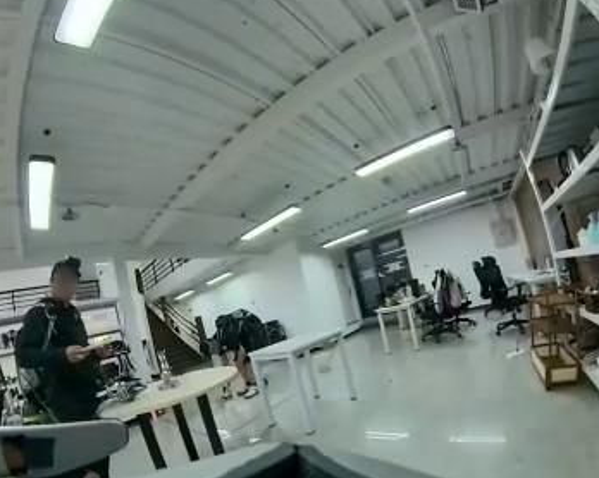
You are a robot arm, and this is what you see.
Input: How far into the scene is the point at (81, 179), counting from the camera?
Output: It's 2.34 metres away.
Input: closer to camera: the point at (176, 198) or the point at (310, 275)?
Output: I'd say the point at (176, 198).
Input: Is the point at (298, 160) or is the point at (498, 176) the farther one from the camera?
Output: That's the point at (498, 176).
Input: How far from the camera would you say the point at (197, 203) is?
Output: Roughly 3.73 metres from the viewpoint.
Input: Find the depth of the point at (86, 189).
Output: Close to 2.52 metres.
